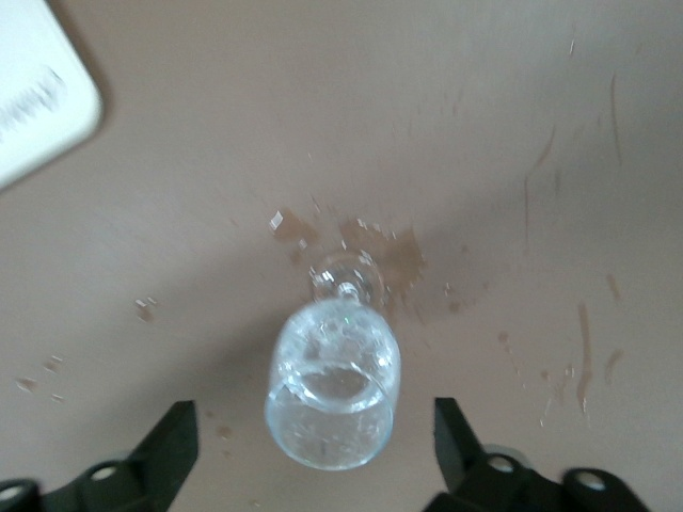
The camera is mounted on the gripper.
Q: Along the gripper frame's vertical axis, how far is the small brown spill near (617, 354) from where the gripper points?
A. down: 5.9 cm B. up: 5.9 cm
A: A. down: 5.9 cm
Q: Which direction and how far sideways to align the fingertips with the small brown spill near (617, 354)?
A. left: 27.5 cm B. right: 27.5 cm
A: B. right: 27.5 cm
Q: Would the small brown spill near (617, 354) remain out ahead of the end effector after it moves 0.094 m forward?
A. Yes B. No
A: A. Yes
